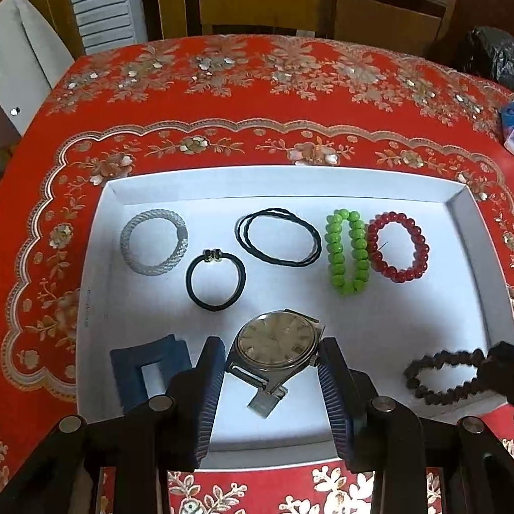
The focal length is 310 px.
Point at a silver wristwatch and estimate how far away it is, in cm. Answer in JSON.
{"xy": [276, 341], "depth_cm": 12.3}
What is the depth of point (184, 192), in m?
0.242
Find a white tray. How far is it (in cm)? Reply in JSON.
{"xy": [467, 267], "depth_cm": 25.5}
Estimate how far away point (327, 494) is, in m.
0.176
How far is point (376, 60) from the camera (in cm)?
39.7
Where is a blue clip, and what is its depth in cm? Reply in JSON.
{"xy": [146, 372], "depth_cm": 19.4}
